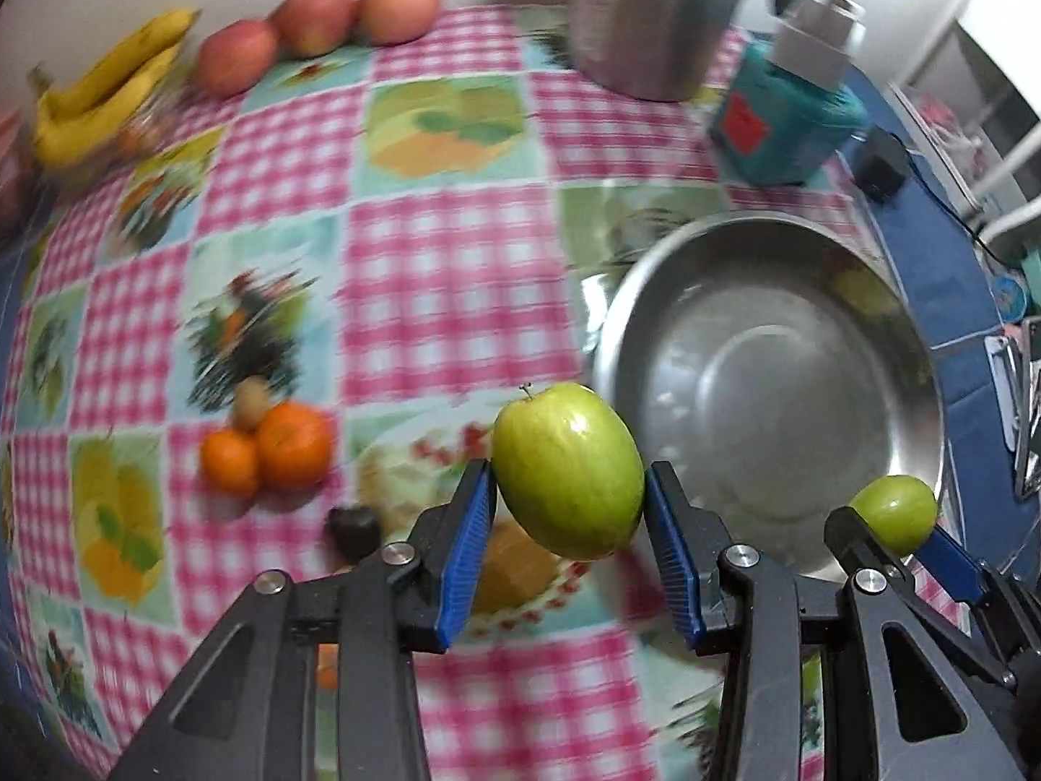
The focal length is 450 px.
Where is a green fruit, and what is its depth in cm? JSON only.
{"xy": [566, 462], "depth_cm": 10.3}
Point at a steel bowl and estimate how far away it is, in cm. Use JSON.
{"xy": [759, 361], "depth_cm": 23.7}
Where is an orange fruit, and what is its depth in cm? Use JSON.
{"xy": [229, 465], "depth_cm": 15.4}
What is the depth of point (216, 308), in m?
0.21
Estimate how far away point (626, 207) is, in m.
0.26
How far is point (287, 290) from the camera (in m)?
0.22
